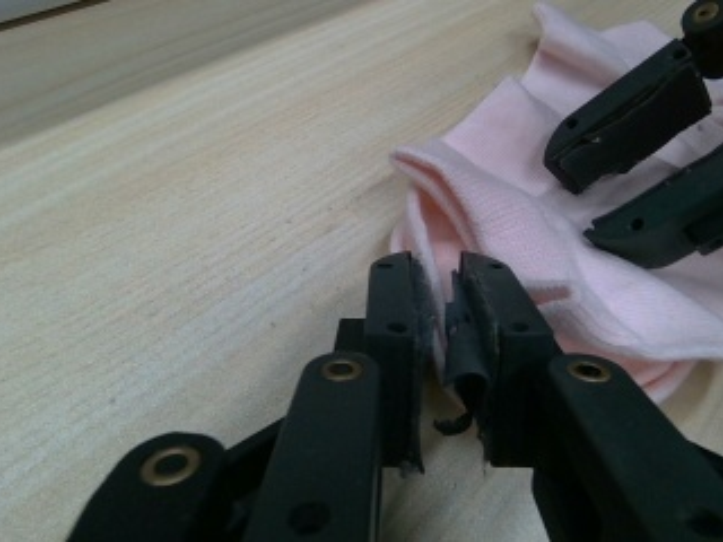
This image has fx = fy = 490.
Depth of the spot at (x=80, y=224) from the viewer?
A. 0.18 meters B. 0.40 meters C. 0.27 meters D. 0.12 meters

D. 0.12 meters

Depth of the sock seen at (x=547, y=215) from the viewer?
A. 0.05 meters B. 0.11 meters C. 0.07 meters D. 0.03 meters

B. 0.11 meters

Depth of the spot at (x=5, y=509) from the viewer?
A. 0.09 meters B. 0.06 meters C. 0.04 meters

A. 0.09 meters

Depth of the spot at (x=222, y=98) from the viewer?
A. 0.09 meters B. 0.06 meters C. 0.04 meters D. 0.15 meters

D. 0.15 meters

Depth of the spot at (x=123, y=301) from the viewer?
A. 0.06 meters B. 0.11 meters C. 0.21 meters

B. 0.11 meters

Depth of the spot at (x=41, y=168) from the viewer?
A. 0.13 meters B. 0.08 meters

A. 0.13 meters

